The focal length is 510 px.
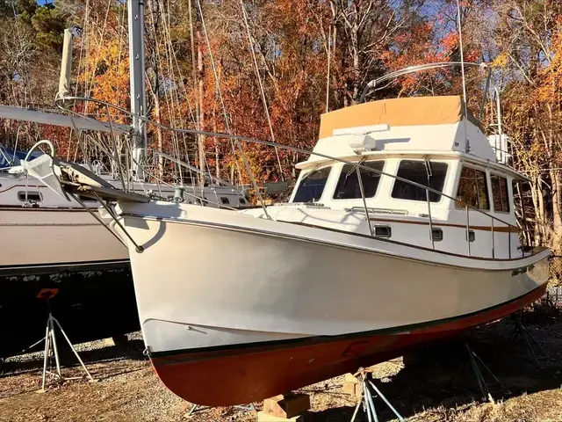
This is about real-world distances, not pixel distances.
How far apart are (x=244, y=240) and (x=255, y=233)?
113 mm

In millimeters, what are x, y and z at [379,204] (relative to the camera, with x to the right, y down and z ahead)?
(1135, -76, 5828)

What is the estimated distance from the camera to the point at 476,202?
6.33m

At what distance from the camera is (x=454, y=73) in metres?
17.6

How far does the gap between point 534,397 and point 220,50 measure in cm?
1613

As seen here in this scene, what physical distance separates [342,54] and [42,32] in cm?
1916

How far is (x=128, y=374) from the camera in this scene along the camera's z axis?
7105mm

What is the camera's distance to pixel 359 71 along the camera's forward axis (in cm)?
1659

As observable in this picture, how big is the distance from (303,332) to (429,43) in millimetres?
15435

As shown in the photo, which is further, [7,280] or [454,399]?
[7,280]

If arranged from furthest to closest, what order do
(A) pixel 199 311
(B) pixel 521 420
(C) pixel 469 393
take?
1. (C) pixel 469 393
2. (B) pixel 521 420
3. (A) pixel 199 311

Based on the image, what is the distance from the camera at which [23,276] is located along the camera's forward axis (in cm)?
749

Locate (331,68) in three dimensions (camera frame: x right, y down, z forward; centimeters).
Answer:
(168, -474, 1686)

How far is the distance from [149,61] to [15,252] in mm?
9852

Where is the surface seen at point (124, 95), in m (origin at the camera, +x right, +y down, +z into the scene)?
(-6.29, -4.63, 20.36)

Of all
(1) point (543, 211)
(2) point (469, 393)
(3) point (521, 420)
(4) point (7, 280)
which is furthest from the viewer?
(1) point (543, 211)

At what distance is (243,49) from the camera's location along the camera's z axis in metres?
18.8

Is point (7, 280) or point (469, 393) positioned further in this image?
point (7, 280)

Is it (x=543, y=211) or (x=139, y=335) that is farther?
(x=543, y=211)

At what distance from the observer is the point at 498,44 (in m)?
16.4

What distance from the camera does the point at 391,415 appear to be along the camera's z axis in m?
5.23

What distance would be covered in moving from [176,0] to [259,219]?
1859 cm

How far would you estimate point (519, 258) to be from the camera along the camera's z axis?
22.5 ft
